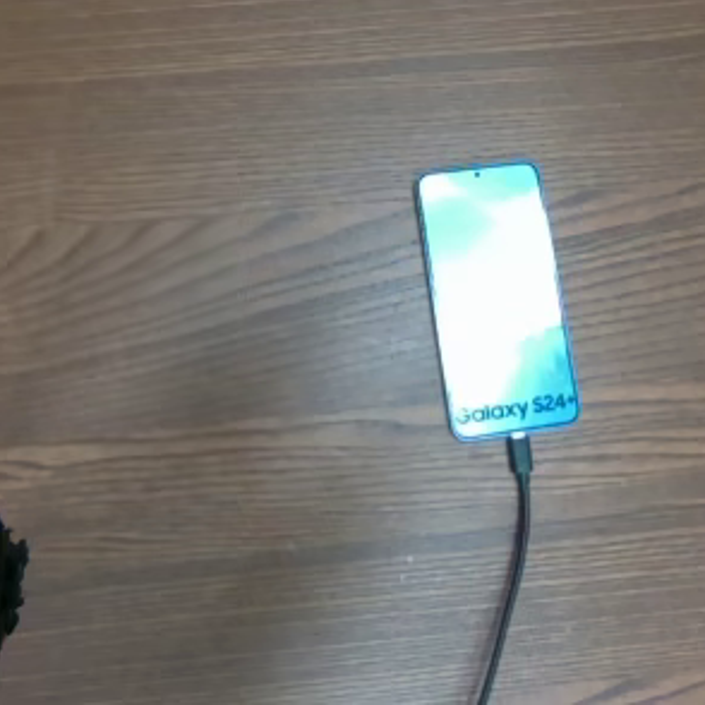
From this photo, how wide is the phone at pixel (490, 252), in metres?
That'd be about 0.075 metres.
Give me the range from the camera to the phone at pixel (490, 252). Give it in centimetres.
46.1 centimetres.
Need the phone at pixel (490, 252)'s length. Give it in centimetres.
Roughly 15.7 centimetres.
